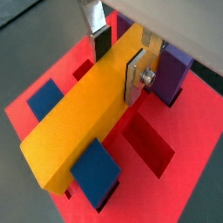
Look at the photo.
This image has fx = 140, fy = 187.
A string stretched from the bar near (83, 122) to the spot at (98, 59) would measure 5.4cm.
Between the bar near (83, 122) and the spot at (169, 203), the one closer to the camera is the bar near (83, 122).
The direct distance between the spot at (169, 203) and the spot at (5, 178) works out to 23.9cm.
